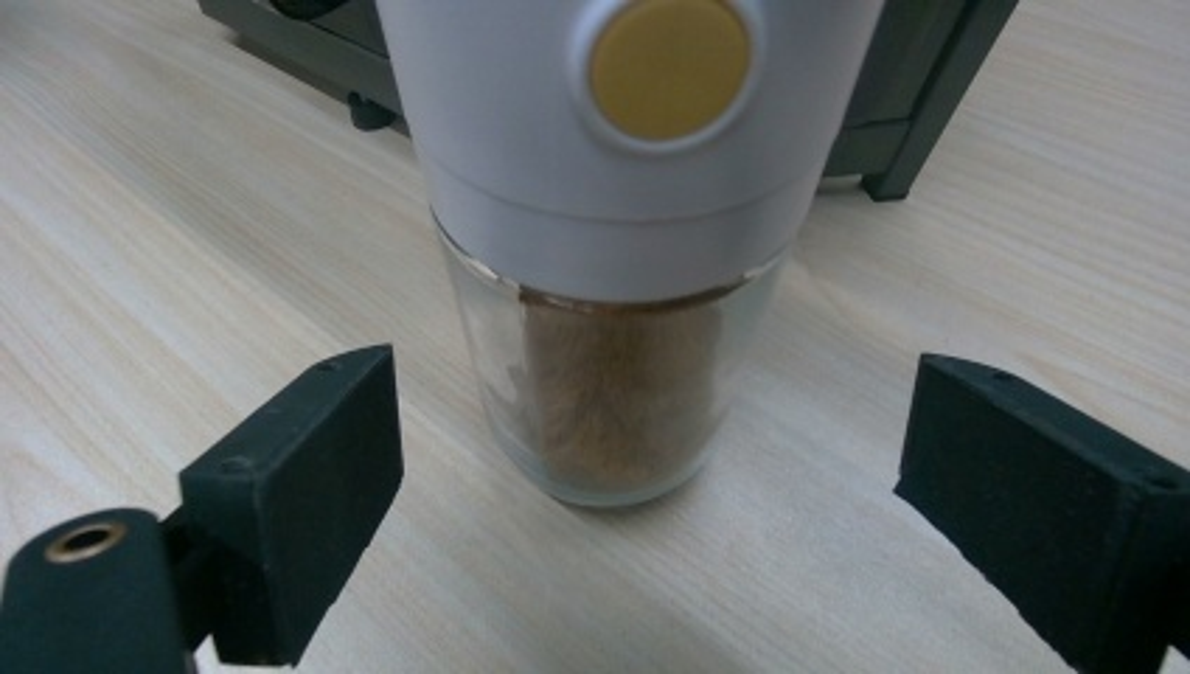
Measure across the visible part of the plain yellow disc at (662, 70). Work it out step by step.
True span ≈ 1.0 cm
Endpoints: (590, 70), (747, 70)
Span in pixels = 747 - 590 = 157 px
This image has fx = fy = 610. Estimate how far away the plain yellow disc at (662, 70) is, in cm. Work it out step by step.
Depth = focal length * true span / span in pixels = 610 * 1.0 / 157 = 3.9 cm
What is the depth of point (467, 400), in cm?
10.5
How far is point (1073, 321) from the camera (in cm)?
11.5
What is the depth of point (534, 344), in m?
0.062
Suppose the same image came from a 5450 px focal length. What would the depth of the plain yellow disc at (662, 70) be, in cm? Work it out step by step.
Depth = focal length * true span / span in pixels = 5450 * 1.0 / 157 = 34.7 cm
